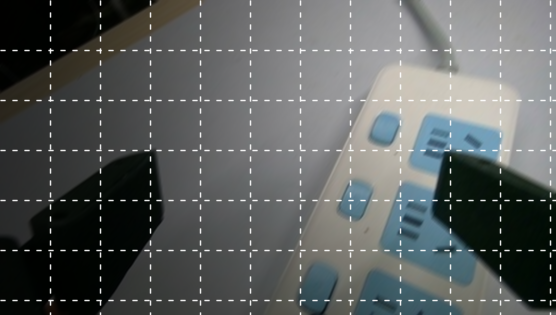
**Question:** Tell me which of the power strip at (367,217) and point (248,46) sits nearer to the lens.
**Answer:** the power strip at (367,217)

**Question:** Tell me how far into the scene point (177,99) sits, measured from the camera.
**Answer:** about 23.2 cm

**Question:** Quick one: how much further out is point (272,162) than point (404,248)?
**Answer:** about 6.9 cm

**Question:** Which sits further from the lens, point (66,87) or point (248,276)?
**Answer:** point (66,87)

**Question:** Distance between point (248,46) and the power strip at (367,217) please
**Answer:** about 18.9 cm

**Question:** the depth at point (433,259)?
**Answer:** about 11.2 cm

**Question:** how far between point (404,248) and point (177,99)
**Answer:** about 19.7 cm

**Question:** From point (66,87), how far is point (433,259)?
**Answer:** about 32.6 cm

